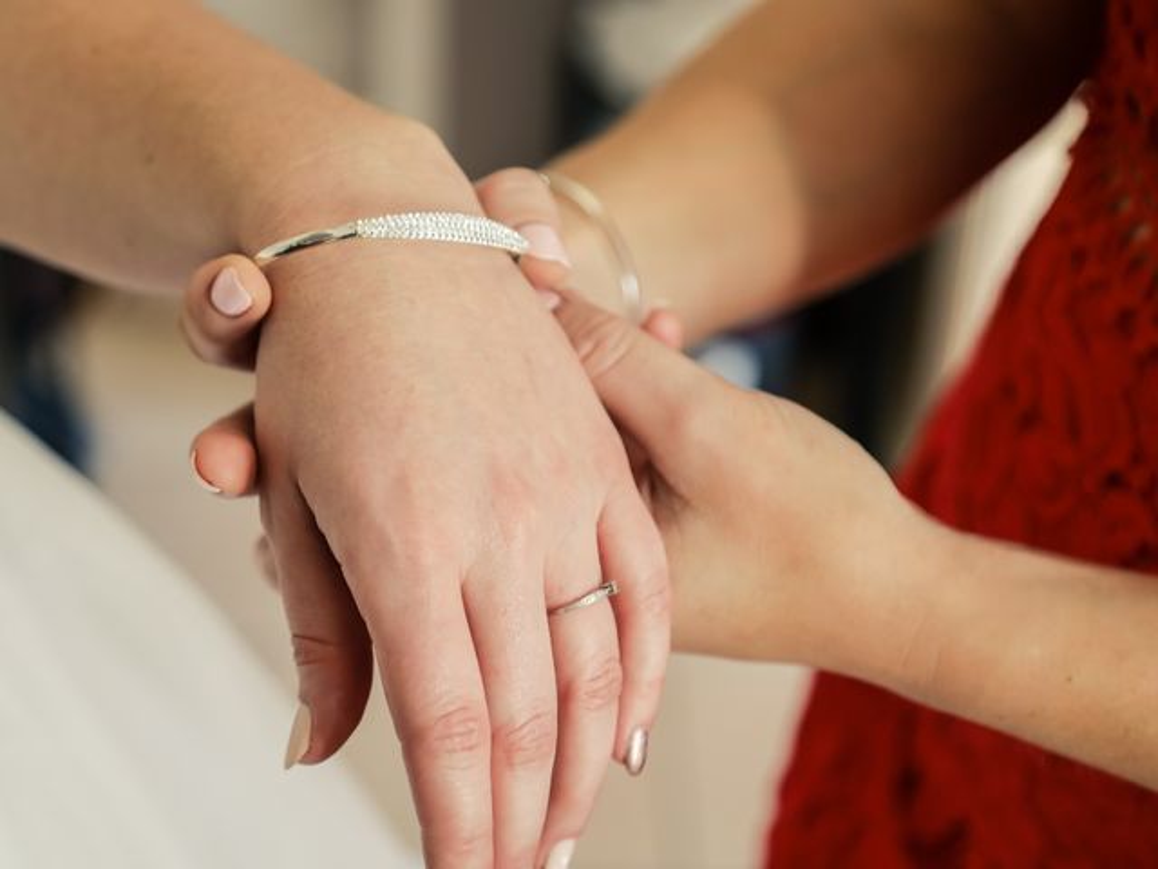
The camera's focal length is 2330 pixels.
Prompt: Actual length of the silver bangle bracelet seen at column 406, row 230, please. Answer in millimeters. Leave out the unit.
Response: 61

